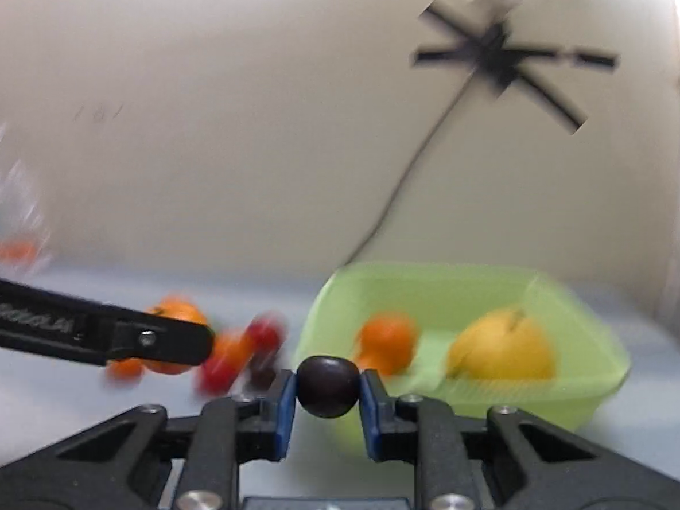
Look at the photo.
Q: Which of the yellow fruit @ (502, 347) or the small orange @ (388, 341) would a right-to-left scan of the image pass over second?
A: the small orange
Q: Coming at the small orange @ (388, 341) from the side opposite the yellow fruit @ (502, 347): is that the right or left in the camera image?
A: left
